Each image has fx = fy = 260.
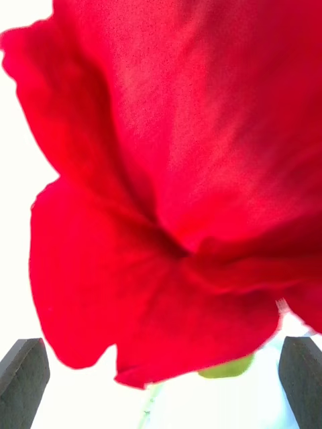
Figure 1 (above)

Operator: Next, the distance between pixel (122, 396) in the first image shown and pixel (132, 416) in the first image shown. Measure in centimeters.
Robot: Approximately 1.6 cm
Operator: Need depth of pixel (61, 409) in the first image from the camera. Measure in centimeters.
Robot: Approximately 14.8 cm
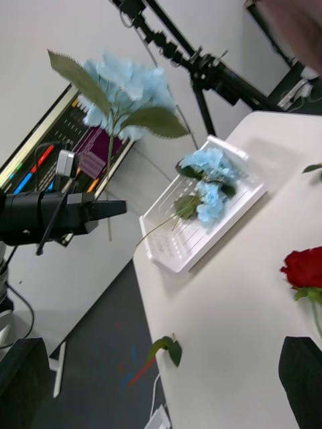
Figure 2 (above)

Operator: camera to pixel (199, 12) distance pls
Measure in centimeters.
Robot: Approximately 202.2 cm
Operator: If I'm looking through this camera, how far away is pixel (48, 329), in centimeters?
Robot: Approximately 300.3 cm
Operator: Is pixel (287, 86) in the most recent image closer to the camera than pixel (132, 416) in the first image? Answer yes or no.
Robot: No
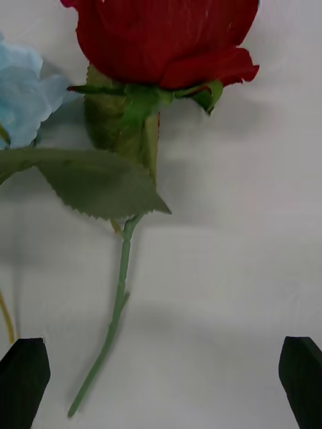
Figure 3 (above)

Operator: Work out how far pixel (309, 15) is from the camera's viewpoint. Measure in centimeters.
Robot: Approximately 14.0 cm
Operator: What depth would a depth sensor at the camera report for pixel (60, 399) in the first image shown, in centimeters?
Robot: Approximately 14.5 cm
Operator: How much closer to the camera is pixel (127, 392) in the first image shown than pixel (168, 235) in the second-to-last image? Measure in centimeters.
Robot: 77.0 cm
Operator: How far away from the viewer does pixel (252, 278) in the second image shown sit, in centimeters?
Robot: Approximately 56.4 cm
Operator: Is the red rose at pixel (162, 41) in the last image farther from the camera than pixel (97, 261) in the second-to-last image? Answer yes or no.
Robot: No
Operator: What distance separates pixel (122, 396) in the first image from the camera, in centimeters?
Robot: Approximately 14.2 cm
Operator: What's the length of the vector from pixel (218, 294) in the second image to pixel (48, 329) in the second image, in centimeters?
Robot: Approximately 298.3 cm
